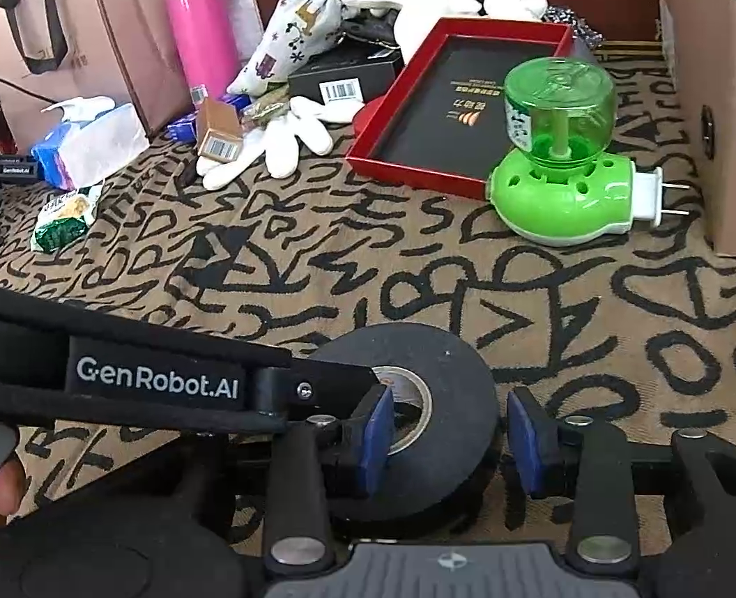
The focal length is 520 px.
Query: distance camera pixel [86, 283]
(in centimeters)
Result: Looks like 33.9 centimetres.
Query: Distance of pixel [558, 177] from the lens (centimeters)?
Result: Close to 20.8 centimetres.
Query: Guess how far pixel [580, 489] is from the lens. (in centimeters)
Result: Around 7.0 centimetres.
